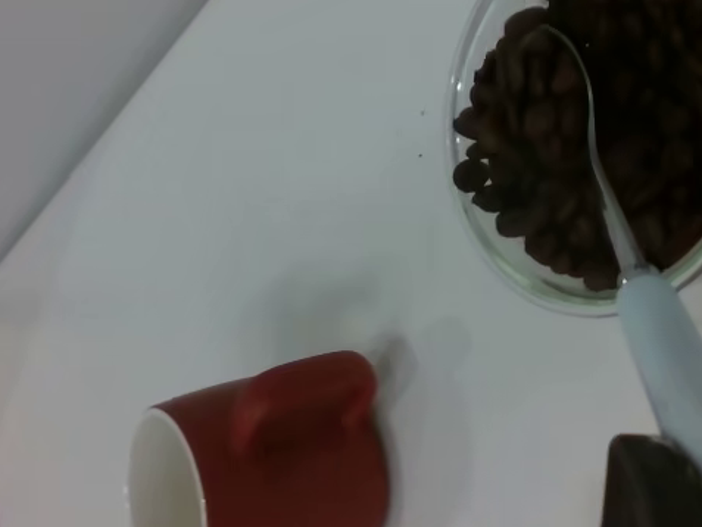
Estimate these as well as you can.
distance camera the spot at 183,41
Report lengths in mm.

519

Does the spot at 299,283 or the spot at 24,434 sit farther from the camera?

spot at 24,434

Estimate the distance between the camera and the spot at 570,298. Report lengths in mm.

195

